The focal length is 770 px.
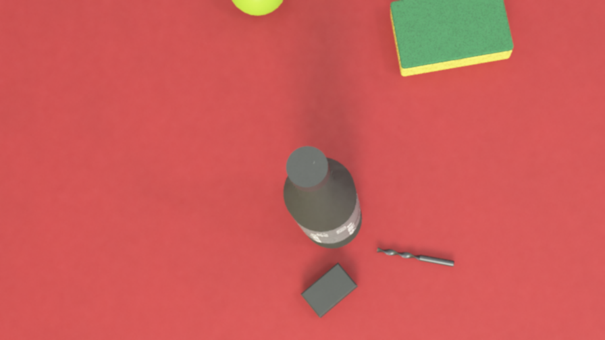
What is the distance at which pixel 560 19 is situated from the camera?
0.79 meters

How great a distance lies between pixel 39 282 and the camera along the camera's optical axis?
790 millimetres

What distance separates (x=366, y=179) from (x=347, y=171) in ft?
0.47

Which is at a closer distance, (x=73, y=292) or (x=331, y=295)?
(x=331, y=295)

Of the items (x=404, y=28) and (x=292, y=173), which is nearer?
(x=292, y=173)

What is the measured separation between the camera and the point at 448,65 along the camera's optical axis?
0.78 m

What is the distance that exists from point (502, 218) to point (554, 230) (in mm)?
49

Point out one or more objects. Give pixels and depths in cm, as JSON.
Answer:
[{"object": "sponge", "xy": [449, 33], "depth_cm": 77.0}, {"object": "block", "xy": [329, 290], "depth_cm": 73.8}, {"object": "bottle", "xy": [322, 197], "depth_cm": 58.8}]

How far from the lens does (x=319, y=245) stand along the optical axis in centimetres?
76.6

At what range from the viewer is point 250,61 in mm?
818

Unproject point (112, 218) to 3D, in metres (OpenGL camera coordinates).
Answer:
(-0.196, -0.050, -0.796)

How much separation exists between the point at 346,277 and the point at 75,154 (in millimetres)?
317

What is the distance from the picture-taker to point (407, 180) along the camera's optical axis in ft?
2.53

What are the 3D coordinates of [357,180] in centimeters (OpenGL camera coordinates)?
(5.5, -1.1, -77.6)

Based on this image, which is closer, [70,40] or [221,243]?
[221,243]

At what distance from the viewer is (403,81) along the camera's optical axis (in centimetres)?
79.3

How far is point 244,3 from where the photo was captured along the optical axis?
788 millimetres

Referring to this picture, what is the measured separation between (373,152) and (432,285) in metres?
0.14
